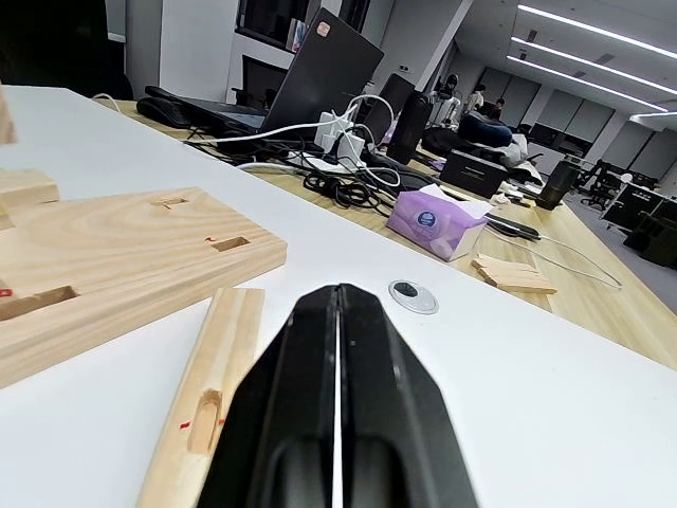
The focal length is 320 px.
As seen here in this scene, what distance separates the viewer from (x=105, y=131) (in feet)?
1.537

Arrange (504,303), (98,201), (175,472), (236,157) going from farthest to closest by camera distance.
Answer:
(236,157) > (504,303) > (98,201) > (175,472)

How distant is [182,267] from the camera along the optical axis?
0.775 feet

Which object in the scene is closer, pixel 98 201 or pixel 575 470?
pixel 575 470

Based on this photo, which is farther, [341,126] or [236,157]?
[341,126]

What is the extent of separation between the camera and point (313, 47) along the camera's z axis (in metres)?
0.582

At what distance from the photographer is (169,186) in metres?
0.389

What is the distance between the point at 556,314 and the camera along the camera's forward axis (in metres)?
0.449

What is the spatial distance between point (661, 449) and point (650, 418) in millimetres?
37

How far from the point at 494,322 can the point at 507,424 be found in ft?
0.464

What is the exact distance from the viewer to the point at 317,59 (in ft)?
2.039

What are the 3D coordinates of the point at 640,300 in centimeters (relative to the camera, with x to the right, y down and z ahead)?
(59.3, 5.4, 62.6)

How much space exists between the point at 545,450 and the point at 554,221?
1013 millimetres

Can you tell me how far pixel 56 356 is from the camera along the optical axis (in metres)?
0.170

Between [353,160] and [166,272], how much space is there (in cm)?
53.8

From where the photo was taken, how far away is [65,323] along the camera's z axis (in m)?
0.168

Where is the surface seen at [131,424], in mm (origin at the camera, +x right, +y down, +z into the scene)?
(-104, 77, 162)

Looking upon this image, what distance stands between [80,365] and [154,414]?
5.2 centimetres

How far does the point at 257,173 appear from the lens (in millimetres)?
569

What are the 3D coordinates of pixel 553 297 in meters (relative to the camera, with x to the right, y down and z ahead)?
(0.336, 0.039, 0.501)

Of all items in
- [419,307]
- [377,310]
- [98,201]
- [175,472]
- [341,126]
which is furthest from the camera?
[341,126]

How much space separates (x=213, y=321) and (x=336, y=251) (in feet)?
0.653

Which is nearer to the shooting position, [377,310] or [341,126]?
[377,310]
